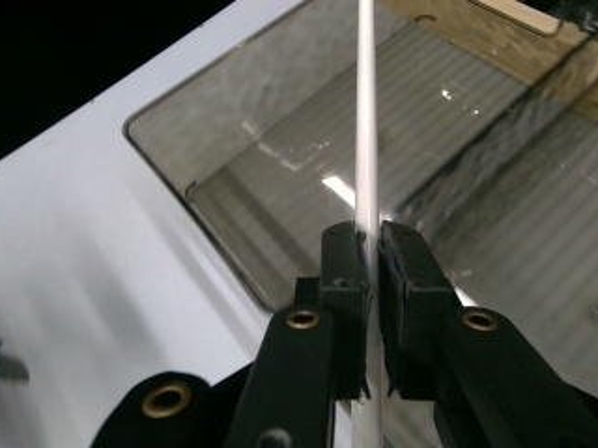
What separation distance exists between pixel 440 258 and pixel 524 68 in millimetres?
163

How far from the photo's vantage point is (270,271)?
0.869 feet

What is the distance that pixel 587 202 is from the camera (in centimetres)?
23.6

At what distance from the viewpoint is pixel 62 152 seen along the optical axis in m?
0.362

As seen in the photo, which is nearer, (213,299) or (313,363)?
(313,363)

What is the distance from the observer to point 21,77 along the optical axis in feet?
1.298

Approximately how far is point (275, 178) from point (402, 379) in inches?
9.24

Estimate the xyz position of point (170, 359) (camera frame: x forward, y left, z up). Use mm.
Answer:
(256, 79, -84)

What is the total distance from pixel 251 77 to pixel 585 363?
0.262m

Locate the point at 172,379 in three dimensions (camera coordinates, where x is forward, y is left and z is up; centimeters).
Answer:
(5.9, 1.8, -2.2)

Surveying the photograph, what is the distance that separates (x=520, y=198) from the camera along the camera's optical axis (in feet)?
0.809

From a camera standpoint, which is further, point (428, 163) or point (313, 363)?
point (428, 163)

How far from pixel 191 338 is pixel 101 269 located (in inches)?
3.62

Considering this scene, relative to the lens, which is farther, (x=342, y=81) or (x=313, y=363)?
(x=342, y=81)

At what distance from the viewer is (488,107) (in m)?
0.281

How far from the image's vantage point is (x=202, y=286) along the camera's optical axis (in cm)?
27.3

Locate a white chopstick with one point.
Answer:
(365, 112)

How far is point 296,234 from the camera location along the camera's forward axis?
27.2 centimetres
